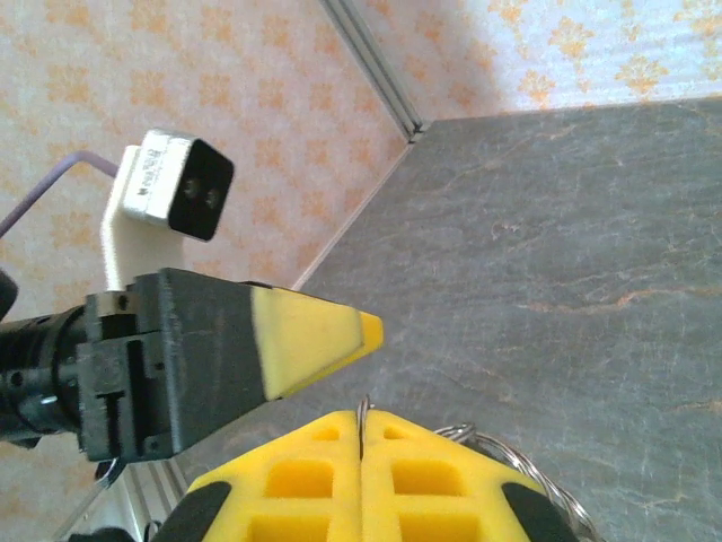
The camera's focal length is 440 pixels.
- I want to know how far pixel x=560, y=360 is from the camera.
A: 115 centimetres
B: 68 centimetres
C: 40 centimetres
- C
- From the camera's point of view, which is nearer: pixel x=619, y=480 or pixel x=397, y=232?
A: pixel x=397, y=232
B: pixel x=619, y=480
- B
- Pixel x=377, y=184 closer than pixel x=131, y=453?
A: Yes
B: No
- B
